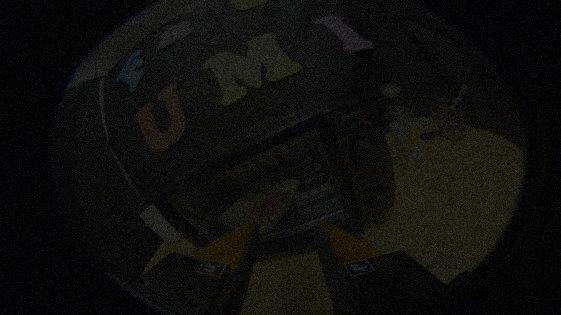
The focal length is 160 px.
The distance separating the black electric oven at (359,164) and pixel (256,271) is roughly 24.3 cm.
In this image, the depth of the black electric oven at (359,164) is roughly 15.8 cm.
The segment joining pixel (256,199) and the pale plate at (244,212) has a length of 5.2 cm.
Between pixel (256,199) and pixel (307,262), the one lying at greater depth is pixel (256,199).
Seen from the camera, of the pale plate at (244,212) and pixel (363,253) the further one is the pale plate at (244,212).
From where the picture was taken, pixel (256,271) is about 19.6 cm away.
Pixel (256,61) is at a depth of 53.9 cm.
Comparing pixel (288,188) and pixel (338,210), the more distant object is pixel (288,188).
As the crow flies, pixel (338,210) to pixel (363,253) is 15.7 cm.
